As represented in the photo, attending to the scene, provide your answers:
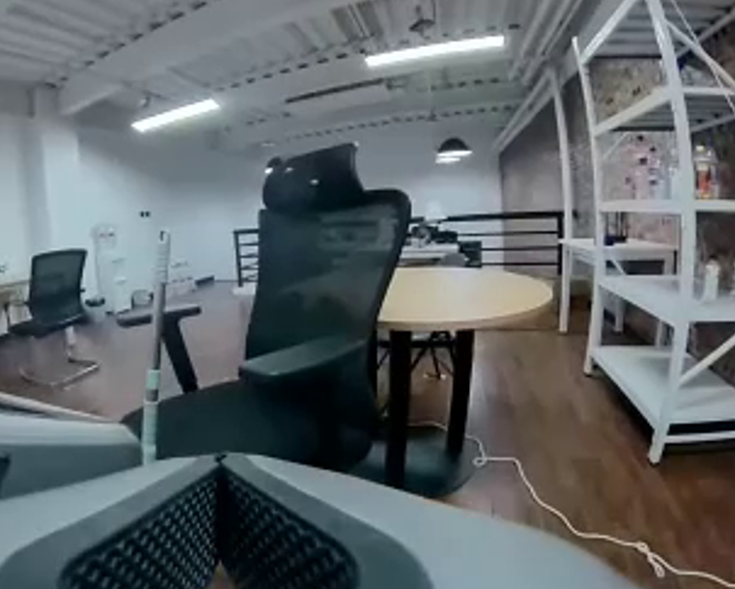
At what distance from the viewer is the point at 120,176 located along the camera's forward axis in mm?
4015

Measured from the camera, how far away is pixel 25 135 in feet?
8.57

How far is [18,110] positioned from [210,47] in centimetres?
240.2

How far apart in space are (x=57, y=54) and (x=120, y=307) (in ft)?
10.17

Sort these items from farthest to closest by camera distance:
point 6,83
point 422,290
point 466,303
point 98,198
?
point 98,198
point 6,83
point 422,290
point 466,303

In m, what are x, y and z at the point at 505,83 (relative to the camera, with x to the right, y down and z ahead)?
(2.143, -2.926, 5.097)

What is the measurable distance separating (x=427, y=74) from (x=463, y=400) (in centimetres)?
440.2

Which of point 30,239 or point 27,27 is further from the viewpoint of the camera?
point 30,239

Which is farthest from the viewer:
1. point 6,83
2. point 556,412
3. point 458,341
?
point 6,83

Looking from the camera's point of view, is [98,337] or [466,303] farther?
[98,337]

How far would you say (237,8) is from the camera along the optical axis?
2.31 meters

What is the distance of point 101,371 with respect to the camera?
87.02 inches

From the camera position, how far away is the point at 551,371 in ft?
7.91

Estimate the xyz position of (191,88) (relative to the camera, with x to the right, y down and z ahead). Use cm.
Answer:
(-211.4, -272.7, 398.3)

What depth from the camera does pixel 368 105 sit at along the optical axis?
5.29 m

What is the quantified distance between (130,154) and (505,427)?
17.174 feet

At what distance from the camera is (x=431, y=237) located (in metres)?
3.04

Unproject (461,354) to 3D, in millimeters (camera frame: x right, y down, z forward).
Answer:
(376, 234, 1534)

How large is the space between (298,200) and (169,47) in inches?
110.70

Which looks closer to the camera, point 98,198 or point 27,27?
point 27,27

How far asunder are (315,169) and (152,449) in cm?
76.0

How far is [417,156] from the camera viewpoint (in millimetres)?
5693

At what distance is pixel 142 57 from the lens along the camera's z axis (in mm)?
2537
